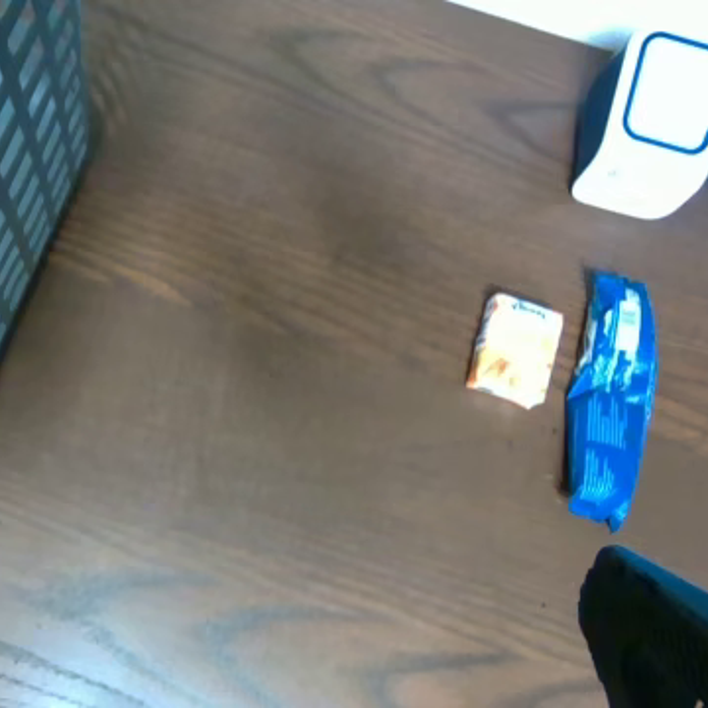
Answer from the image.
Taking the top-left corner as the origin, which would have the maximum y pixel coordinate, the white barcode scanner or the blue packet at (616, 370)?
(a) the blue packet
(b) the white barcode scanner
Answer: a
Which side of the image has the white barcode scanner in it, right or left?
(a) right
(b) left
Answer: a
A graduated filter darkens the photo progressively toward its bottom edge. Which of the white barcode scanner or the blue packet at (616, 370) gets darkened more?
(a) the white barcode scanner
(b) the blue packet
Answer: b
